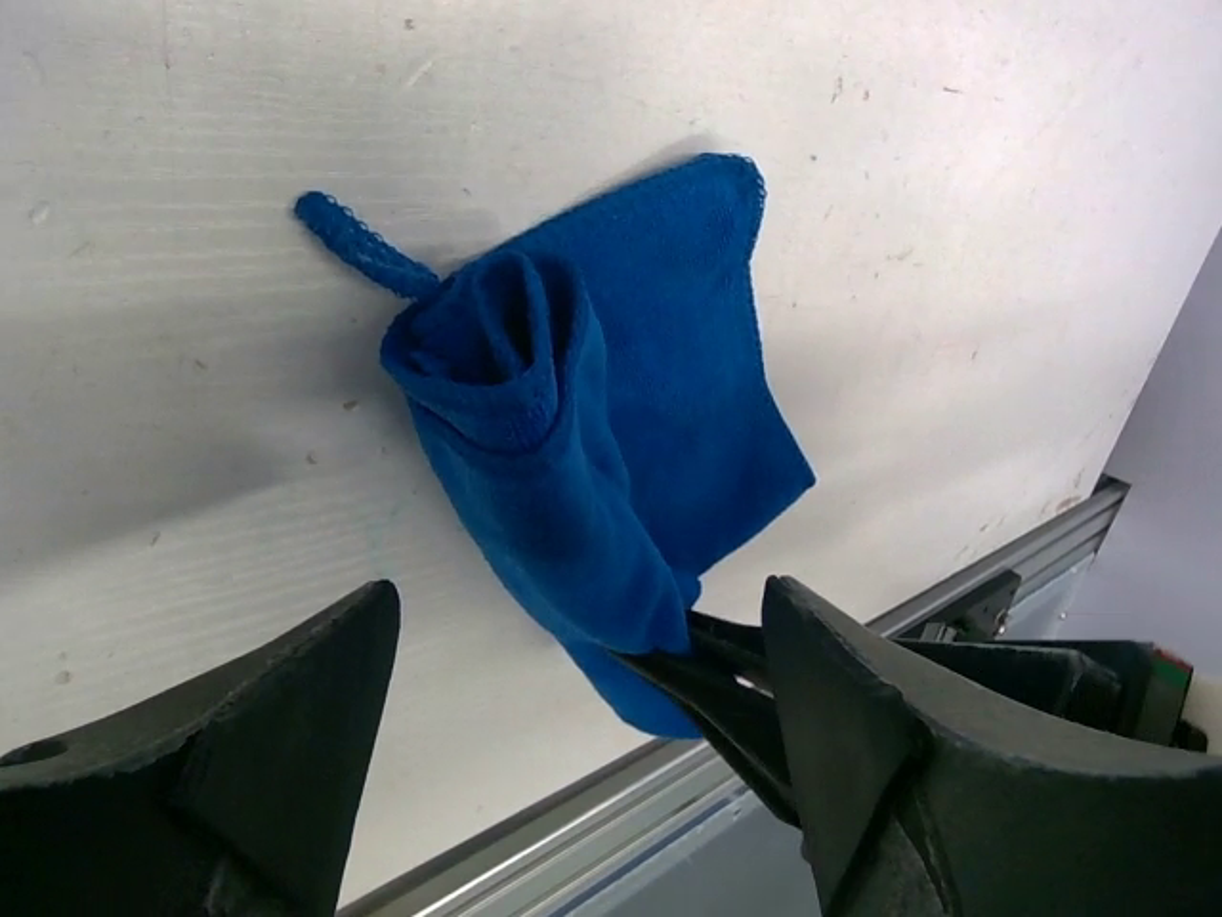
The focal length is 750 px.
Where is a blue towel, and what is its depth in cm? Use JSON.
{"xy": [608, 440], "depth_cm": 20.5}
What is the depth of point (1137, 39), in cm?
32.2
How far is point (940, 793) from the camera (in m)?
0.071
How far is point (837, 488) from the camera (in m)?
0.336
